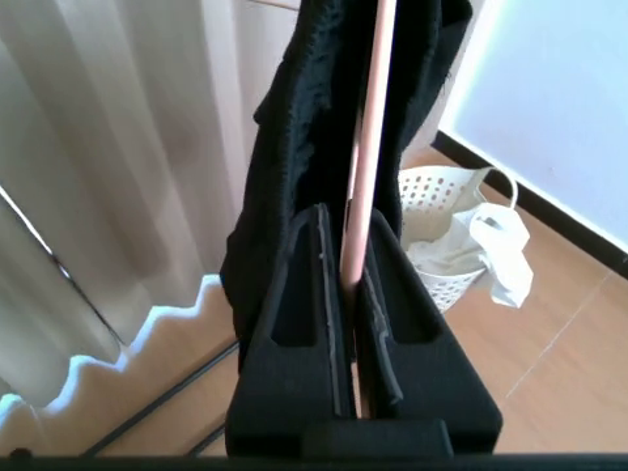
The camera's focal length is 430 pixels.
[request] Estimate depth: the surface at <56, 376>. Measure in m. Answer in JSON.
[reply] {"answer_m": 1.084}
[request] What's the depth of the surface at <55, 240> in this frame? Measure in m. Answer in JSON.
[reply] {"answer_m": 0.836}
[request] Estimate how far from the lens the surface at <68, 274> is. Measure in m. Answer in JSON.
[reply] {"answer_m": 0.903}
[request] Which is the closer of the two, the surface at <516, 174> or the surface at <560, 355>? Answer in JSON.
[reply] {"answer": "surface at <560, 355>"}
[request] Tell me the distance between the camera and the surface at <539, 312>. Measure in m. Answer in JSON.
[reply] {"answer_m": 1.365}
